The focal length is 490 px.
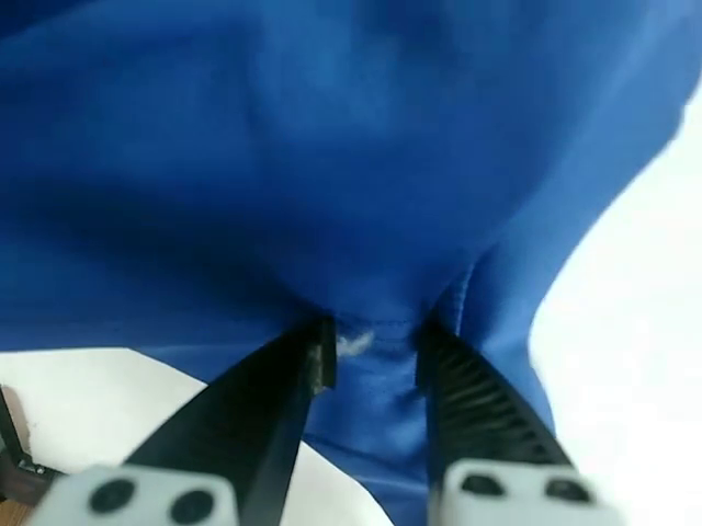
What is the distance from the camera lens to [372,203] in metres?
0.105

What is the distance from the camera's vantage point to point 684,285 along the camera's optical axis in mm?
115

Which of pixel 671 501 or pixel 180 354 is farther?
pixel 671 501

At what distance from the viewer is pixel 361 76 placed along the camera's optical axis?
0.088 metres

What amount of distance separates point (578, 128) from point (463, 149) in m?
0.020

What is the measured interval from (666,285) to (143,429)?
0.551 feet

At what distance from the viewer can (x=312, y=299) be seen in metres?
0.125

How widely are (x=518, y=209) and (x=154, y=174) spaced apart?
0.076 m

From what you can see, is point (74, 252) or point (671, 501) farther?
point (671, 501)

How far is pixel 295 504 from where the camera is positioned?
212mm

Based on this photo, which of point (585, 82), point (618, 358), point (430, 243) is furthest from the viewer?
point (618, 358)

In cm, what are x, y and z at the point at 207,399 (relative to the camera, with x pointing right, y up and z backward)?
(-3.0, -2.7, -9.8)

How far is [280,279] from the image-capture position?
121 mm

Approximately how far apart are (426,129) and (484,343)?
60mm

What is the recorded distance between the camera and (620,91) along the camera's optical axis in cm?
8.5

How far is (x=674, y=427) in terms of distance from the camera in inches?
6.19

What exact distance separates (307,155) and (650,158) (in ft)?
0.214

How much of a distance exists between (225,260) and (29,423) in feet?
0.390

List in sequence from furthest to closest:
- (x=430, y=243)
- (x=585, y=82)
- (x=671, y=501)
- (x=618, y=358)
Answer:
(x=671, y=501), (x=618, y=358), (x=430, y=243), (x=585, y=82)

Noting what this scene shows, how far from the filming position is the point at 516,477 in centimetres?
7.6

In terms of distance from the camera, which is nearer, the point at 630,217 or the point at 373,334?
the point at 630,217

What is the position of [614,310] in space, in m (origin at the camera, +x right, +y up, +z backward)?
(0.062, -0.012, -0.122)

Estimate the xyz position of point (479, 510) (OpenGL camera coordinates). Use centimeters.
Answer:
(1.7, -3.5, -7.0)
